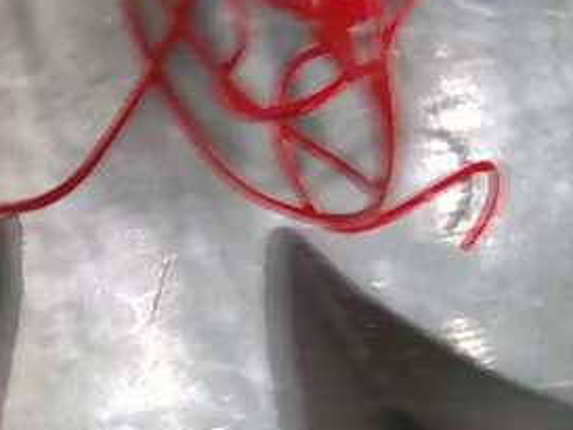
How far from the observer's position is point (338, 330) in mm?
99

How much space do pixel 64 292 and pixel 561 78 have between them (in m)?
0.147

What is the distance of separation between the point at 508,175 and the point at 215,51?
85 mm

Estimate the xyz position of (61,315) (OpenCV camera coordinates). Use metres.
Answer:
(-0.065, 0.029, 0.234)

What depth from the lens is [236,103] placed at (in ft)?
0.724

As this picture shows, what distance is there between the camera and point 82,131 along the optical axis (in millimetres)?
221

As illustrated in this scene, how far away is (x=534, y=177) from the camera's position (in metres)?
0.229

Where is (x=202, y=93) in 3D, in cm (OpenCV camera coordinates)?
(-2.3, -3.3, 22.0)

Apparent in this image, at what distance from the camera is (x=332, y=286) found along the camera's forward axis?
11.8 cm

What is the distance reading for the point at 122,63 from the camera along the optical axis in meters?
0.217

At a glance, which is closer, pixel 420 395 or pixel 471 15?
pixel 420 395

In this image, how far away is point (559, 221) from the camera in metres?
0.232

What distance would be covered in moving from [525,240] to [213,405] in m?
0.099

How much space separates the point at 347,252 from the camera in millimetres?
232

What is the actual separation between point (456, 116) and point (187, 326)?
0.308 ft

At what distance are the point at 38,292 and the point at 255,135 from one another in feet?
0.253

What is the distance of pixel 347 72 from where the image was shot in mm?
220

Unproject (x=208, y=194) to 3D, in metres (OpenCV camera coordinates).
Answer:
(-0.022, -0.006, 0.227)

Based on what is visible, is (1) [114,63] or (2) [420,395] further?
(1) [114,63]

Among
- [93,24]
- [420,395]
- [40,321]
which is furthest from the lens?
[40,321]

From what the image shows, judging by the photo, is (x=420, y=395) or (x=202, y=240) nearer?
(x=420, y=395)

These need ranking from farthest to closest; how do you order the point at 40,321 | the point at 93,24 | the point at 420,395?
the point at 40,321, the point at 93,24, the point at 420,395

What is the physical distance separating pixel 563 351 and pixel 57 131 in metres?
0.152
